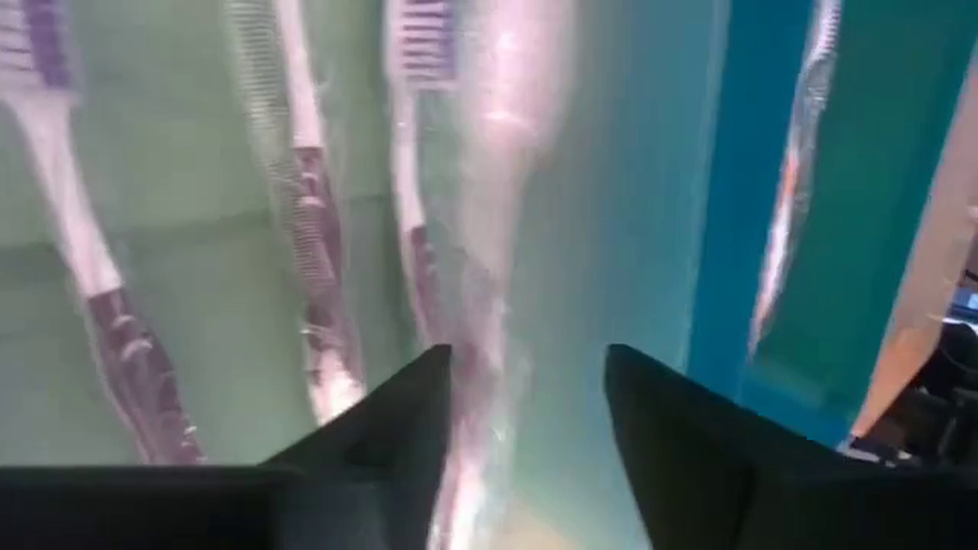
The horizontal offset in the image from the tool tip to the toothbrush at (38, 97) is 9 centimeters to the left.
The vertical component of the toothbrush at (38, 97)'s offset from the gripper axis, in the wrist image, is 6 centimeters up.
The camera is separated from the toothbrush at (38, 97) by 8 centimeters.
